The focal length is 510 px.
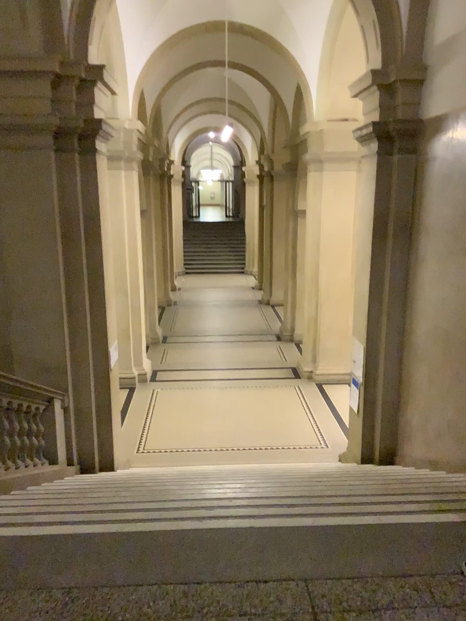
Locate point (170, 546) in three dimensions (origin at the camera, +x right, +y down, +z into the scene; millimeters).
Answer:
(-232, 906, 1917)

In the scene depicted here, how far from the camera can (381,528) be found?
200cm

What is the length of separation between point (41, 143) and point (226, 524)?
4.09 metres

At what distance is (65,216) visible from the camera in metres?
4.97

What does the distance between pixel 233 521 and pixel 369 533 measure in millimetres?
529

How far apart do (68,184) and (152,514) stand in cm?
373

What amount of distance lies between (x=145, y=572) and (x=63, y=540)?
391 millimetres

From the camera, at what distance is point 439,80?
453 cm

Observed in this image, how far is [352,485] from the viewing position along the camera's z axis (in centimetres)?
300

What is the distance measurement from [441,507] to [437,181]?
3238mm

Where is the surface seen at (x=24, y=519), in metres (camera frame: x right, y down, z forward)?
(-0.85, 0.88, 2.09)

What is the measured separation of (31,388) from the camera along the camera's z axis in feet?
13.8

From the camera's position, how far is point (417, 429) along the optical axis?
16.2ft

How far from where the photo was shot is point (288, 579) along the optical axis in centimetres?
175

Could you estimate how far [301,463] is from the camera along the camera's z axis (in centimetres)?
500

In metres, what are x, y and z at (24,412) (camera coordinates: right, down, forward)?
(-1.70, 0.89, 4.20)

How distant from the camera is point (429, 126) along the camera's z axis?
187 inches
